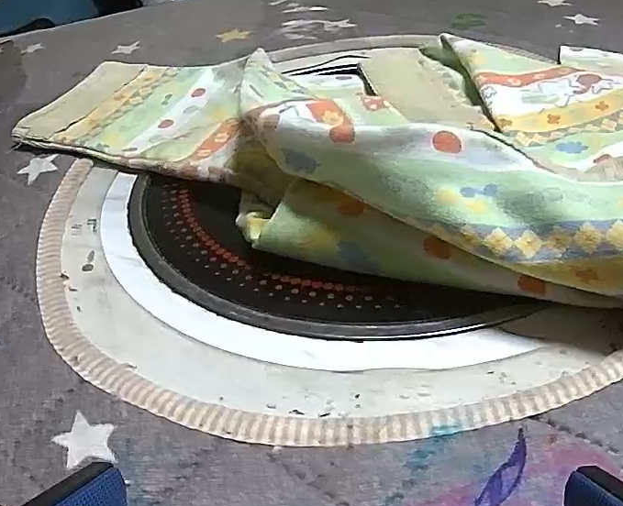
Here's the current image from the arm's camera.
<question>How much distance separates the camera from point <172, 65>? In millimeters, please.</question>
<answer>About 442 millimeters</answer>
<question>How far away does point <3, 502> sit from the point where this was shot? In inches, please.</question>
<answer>About 7 inches</answer>
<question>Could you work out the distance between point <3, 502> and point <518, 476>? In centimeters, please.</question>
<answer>About 15 centimeters</answer>
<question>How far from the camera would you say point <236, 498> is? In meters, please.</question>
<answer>About 0.18 meters</answer>
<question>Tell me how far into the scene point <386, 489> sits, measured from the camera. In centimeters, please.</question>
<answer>About 18 centimeters</answer>
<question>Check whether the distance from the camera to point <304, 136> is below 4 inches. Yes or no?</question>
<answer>No</answer>
